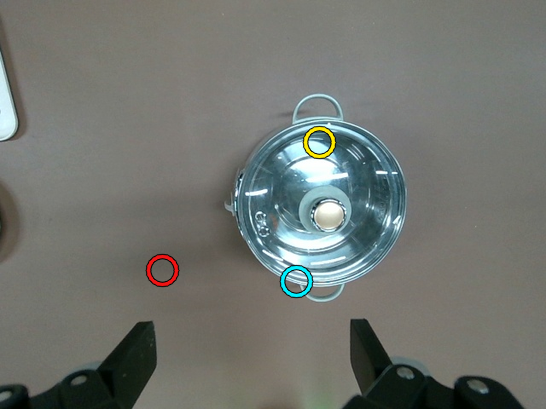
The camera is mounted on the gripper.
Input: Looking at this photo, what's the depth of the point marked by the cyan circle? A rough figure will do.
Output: 48 centimeters from the camera.
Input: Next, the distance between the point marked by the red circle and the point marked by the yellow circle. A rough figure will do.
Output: About 37 centimeters apart.
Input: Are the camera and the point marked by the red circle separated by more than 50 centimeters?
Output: Yes.
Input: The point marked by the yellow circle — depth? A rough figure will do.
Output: It's roughly 55 centimeters from the lens.
